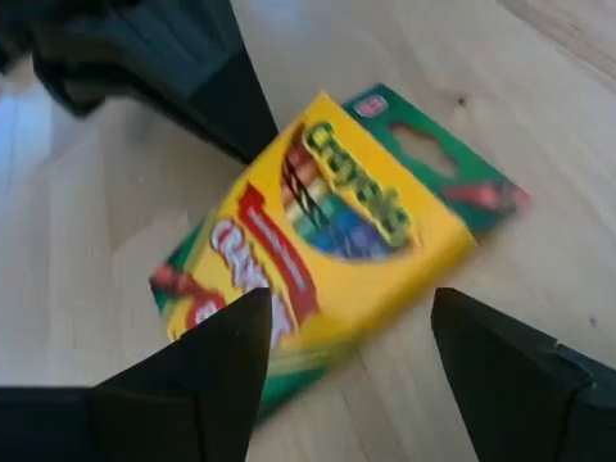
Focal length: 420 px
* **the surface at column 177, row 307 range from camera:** 14.6 cm
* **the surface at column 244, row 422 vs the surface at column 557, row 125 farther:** the surface at column 557, row 125
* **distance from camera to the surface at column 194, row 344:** 7.2 cm
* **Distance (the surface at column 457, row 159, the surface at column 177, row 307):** 10.4 cm
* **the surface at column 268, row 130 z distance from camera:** 15.3 cm
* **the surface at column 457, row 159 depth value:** 11.6 cm
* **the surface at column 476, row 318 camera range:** 8.4 cm
